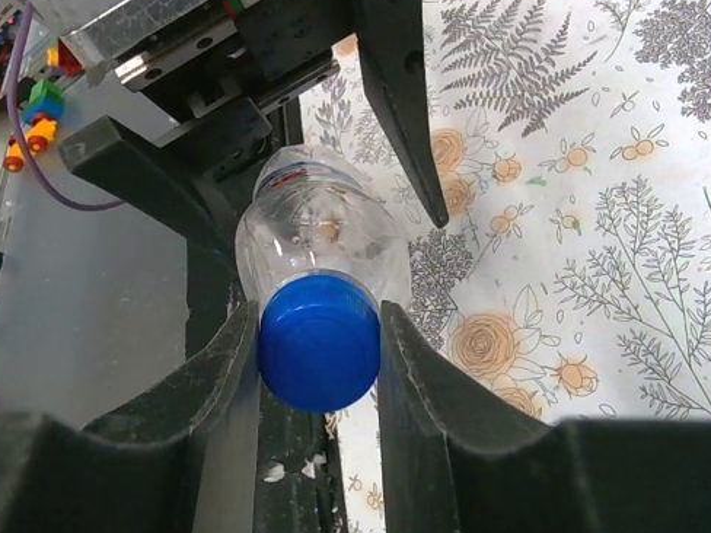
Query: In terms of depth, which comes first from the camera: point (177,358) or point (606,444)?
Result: Point (606,444).
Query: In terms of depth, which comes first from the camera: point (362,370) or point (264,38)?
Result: Point (362,370).
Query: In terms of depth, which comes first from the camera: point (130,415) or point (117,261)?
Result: Point (130,415).
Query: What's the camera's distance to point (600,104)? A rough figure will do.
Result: 14 inches.
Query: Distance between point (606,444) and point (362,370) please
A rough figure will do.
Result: 4 inches.
